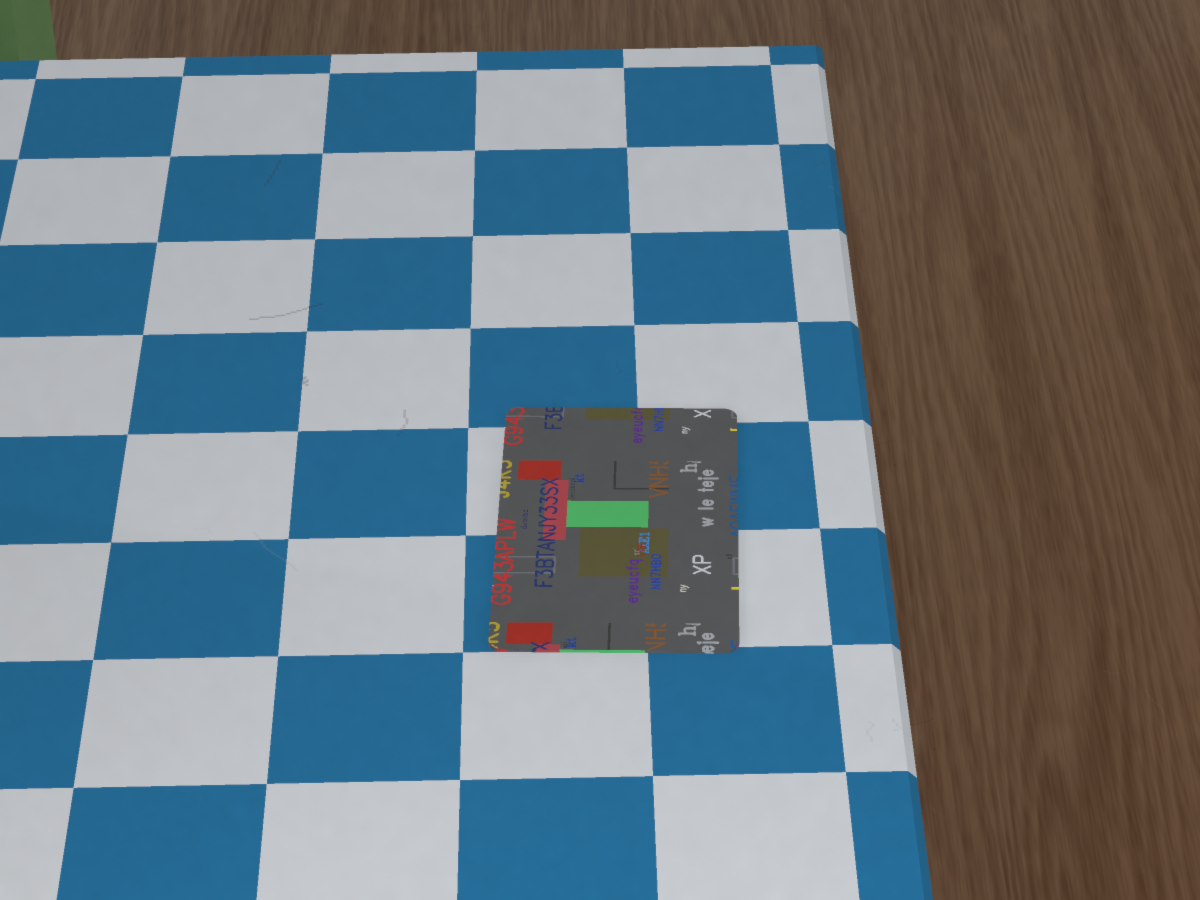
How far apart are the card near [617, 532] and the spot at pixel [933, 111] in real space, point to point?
1.923 m

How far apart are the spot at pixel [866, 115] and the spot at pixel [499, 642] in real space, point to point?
1.948 m

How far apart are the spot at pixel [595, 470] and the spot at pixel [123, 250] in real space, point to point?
0.150 m

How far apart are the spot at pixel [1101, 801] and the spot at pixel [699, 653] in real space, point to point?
1.346 m

